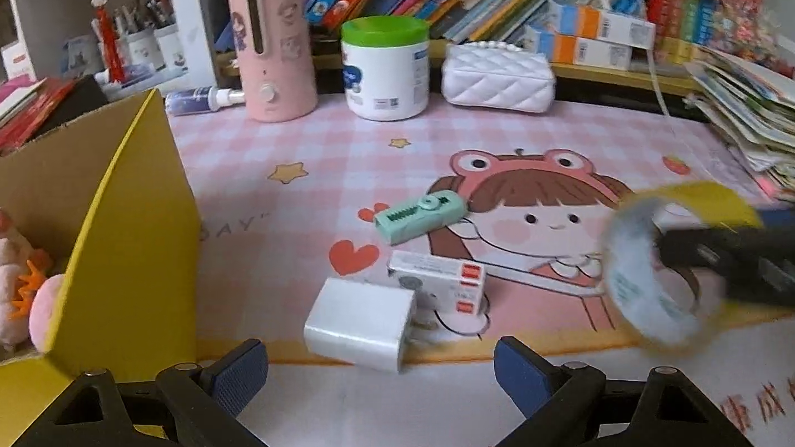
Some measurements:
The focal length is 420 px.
Input: Is a leftward move in the image the correct choice for getting from the white charger block at 360,330 to the white quilted purse?
Output: no
Input: If the image were cropped to keep only x >= width / 2, would the part of the yellow cardboard box at 121,249 be cut out?
Output: yes
Input: If a flash went off at the camera, which object would its light reach last, the white charger block at 360,330 or the green lid?
Output: the green lid
Input: Would a block dropped immediately to the image-right of the white charger block at 360,330 crowd the space between the white charger block at 360,330 and the white quilted purse?
Output: yes
Input: If a flash went off at the camera, which object would its light reach first, the green lid or the white charger block at 360,330?
Output: the white charger block
